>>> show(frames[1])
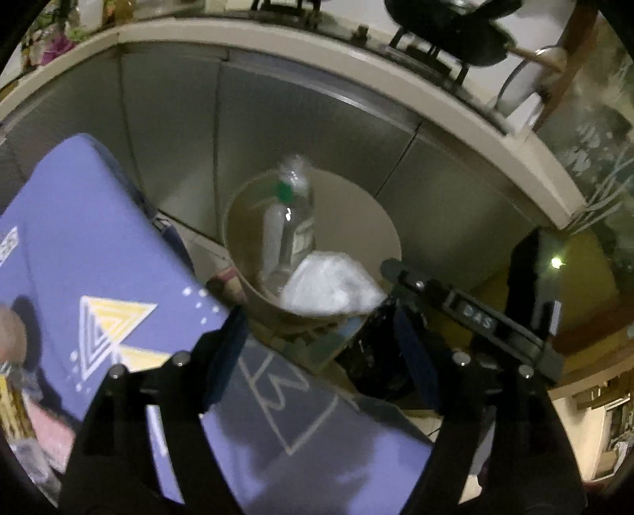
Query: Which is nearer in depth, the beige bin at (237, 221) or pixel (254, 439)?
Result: pixel (254, 439)
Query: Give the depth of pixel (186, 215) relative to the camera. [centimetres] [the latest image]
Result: 74.9
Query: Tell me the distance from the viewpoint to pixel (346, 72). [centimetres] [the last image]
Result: 29.0
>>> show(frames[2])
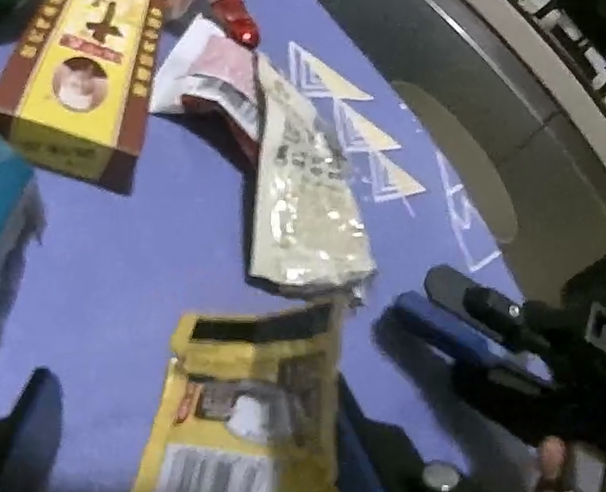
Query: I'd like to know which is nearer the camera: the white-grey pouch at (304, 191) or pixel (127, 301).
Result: pixel (127, 301)
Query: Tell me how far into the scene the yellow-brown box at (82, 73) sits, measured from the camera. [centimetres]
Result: 16.3
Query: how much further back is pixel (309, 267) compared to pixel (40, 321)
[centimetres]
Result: 6.8
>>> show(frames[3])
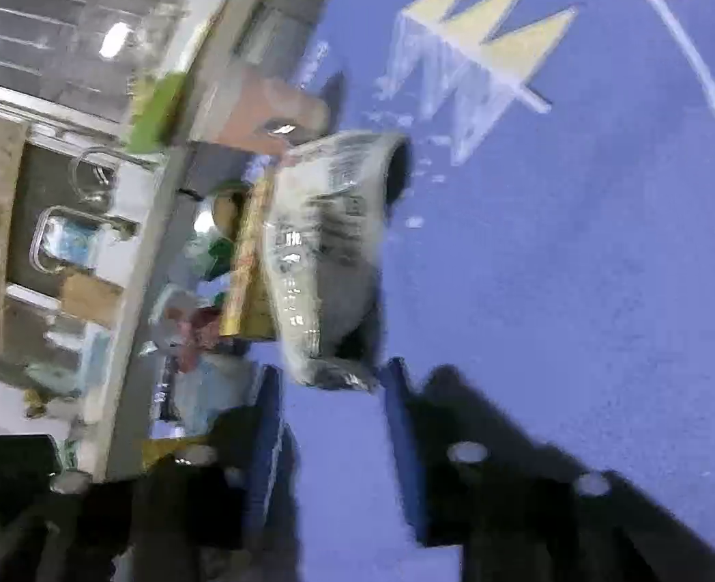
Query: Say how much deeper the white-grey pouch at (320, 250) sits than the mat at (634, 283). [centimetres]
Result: 8.9
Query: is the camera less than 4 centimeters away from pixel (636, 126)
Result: No
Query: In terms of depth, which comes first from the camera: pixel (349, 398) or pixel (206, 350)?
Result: pixel (349, 398)
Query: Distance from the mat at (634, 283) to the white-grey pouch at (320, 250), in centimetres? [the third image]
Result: 11.8
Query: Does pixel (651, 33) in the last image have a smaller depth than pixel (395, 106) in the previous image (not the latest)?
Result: Yes
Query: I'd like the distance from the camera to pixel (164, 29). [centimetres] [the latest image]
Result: 95.0
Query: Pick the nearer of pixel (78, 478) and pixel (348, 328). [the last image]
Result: pixel (78, 478)
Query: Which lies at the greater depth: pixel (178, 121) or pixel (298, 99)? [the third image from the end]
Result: pixel (178, 121)
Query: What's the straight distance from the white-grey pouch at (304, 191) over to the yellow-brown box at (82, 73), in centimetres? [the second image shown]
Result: 10.4
